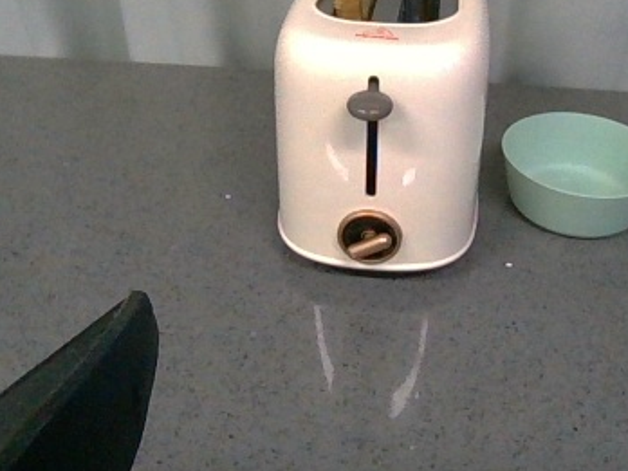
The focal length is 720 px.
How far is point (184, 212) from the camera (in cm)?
53.7
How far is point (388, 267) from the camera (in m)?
0.45
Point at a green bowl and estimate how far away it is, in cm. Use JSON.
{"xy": [583, 174], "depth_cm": 58.7}
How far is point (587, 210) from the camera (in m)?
0.49
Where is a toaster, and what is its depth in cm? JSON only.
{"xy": [379, 98], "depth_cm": 37.8}
